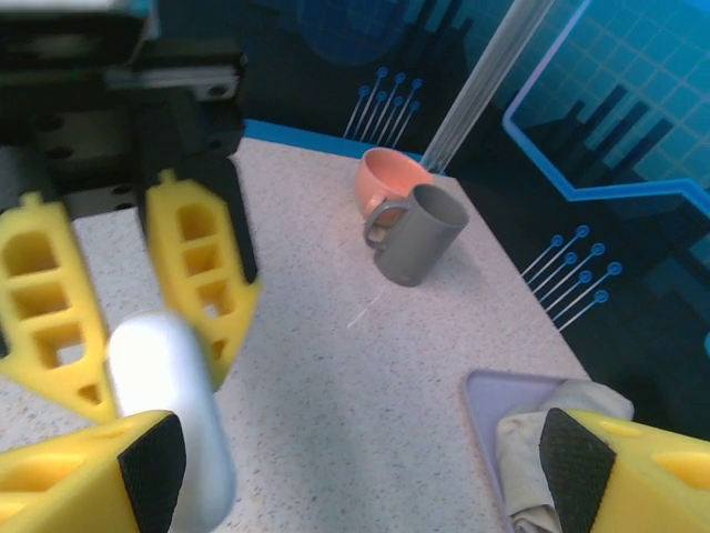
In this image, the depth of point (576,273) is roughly 0.646 m.
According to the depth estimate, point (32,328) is 0.103 m from the camera.
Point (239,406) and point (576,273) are 0.520 m apart.
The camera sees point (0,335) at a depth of 0.100 m.
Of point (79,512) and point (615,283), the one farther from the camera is point (615,283).
